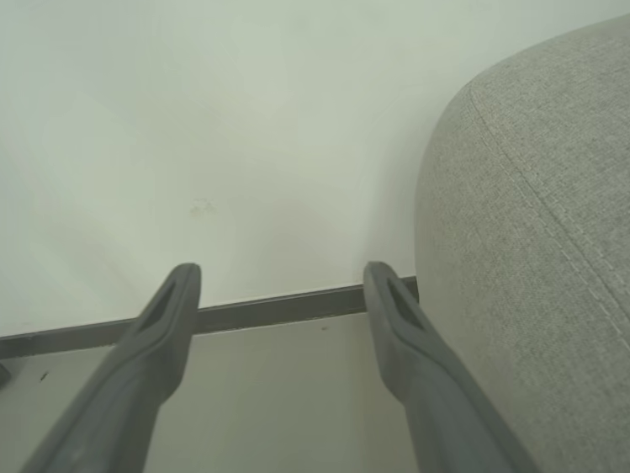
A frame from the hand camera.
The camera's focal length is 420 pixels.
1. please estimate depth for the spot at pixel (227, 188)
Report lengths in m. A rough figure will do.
0.45m
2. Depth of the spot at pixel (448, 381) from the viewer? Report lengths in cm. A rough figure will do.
7cm
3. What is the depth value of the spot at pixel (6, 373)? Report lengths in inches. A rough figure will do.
25in
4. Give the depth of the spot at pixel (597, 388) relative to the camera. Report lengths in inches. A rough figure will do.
5in
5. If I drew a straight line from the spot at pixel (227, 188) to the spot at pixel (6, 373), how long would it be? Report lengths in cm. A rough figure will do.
52cm
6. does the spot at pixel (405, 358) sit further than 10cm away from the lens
nope
